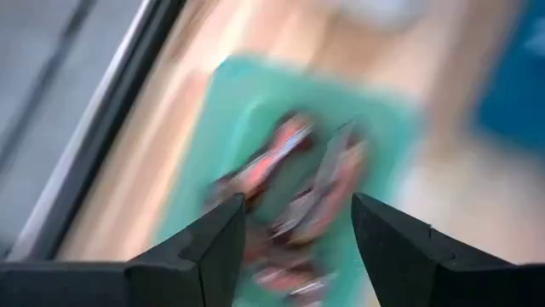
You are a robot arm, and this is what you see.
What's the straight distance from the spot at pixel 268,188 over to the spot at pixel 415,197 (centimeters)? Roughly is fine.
Looks like 11 centimetres.

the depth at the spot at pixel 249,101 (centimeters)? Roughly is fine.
Close to 24 centimetres.

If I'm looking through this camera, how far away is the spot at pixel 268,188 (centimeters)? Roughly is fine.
Roughly 21 centimetres.

